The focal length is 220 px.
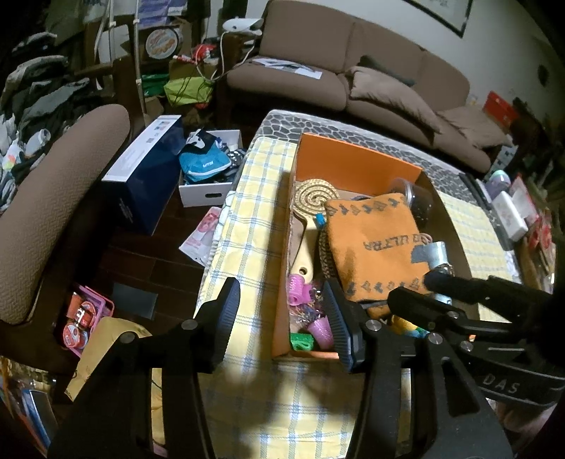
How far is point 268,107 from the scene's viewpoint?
97.1cm

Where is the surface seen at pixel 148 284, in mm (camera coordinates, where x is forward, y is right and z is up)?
(567, -410, -175)

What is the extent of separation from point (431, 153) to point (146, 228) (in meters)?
1.464

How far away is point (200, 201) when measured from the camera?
2.500 feet

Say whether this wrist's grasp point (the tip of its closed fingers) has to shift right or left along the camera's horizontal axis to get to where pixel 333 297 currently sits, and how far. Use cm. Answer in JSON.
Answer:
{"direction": "right", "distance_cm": 2.6}

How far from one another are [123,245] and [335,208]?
0.725 meters

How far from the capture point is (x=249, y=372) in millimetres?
187

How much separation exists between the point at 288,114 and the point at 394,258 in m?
0.490

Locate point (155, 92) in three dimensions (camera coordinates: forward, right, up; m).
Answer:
(1.021, -0.802, 0.860)

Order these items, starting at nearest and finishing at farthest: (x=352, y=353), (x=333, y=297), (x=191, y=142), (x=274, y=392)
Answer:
1. (x=352, y=353)
2. (x=333, y=297)
3. (x=274, y=392)
4. (x=191, y=142)

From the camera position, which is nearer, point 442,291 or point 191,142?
point 442,291

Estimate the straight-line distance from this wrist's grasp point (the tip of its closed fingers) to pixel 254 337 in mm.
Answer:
119

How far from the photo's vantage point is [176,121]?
0.691 meters

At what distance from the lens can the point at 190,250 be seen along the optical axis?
0.660m

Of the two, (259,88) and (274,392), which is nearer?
(274,392)

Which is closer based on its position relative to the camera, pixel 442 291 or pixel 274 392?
pixel 442 291

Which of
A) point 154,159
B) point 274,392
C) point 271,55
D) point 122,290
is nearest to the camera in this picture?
point 274,392

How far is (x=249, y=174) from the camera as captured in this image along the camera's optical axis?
0.362 metres

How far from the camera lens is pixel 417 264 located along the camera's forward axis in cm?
20.3

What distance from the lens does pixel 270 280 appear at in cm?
25.5

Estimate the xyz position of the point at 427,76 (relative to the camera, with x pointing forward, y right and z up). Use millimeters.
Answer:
(1089, 1129, 1172)

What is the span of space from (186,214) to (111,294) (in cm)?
39.8

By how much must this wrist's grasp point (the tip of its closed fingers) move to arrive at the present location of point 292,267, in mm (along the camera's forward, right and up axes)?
(133, 14, -13)

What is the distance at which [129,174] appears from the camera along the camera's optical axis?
486 millimetres

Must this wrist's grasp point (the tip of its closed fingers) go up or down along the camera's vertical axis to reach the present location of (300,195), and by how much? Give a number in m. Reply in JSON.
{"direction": "up", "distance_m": 0.086}

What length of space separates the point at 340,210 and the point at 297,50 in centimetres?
147.5

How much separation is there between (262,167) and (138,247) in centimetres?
54.4
